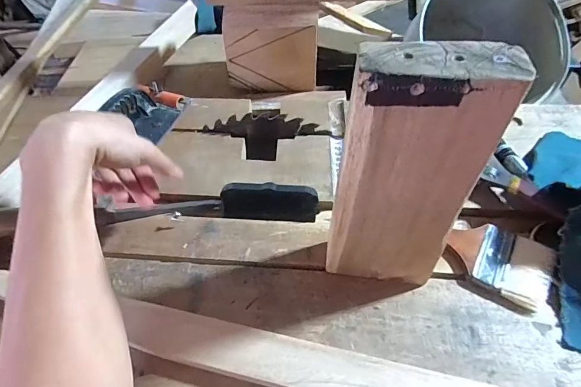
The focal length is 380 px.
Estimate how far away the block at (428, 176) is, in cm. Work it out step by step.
Endpoints: (450, 41), (411, 282)
Physical size ~ 20.1 cm
Size in pixels = sqrt((450 - 411)**2 + (282 - 41)**2) = 244 px
Distance from the camera = focal length * physical size / size in pixels = 380 * 20.1 / 244 = 31.3 cm
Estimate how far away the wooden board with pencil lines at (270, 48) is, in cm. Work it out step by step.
Endpoints: (224, 48), (317, 48)
Physical size ~ 14.1 cm
Size in pixels = 317 - 224 = 93 px
Distance from the camera = focal length * physical size / size in pixels = 380 * 14.1 / 93 = 57.6 cm
